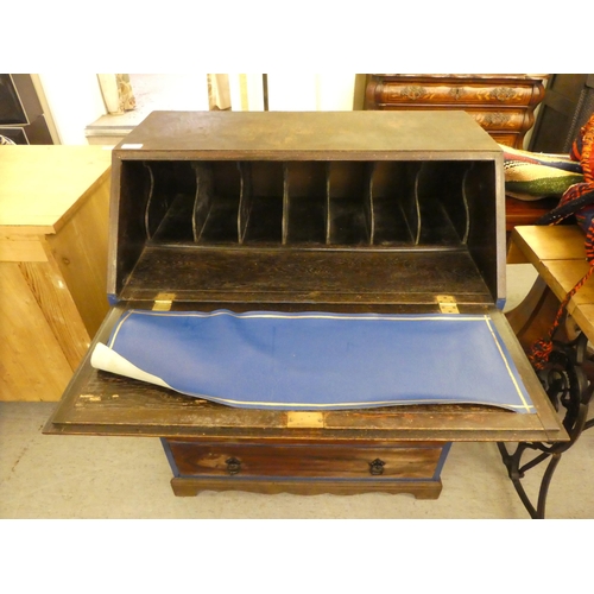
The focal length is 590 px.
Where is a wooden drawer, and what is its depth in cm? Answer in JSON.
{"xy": [305, 461], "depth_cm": 136.3}
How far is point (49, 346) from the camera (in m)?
1.522
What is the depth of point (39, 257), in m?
1.346
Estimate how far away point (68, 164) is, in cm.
152.6
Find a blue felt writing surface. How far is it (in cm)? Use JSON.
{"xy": [322, 360], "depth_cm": 110.6}
